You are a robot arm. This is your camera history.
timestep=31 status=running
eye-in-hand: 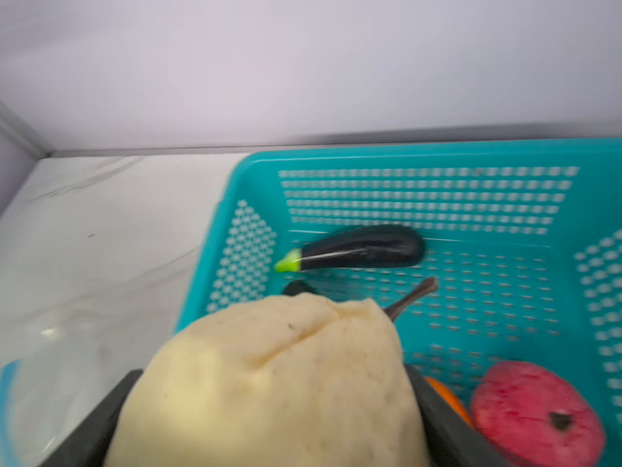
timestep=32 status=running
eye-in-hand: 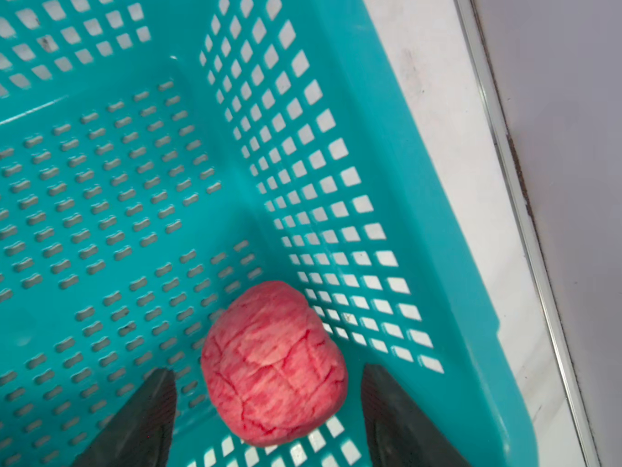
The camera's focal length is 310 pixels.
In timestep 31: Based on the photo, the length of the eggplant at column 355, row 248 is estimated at 137 millimetres.
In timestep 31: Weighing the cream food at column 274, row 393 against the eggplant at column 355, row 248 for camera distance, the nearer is the cream food.
